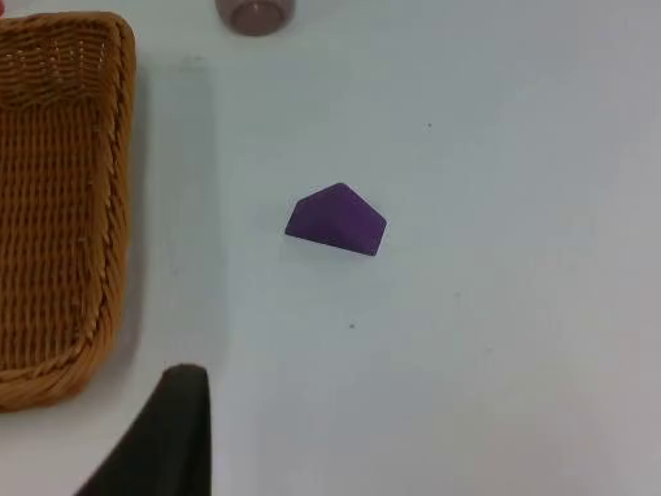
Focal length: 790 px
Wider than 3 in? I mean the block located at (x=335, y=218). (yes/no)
no
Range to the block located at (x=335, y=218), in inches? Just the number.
18.2
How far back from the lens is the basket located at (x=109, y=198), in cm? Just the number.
44.8
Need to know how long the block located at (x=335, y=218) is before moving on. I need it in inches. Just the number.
2.2
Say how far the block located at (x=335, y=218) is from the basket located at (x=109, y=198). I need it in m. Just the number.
0.131
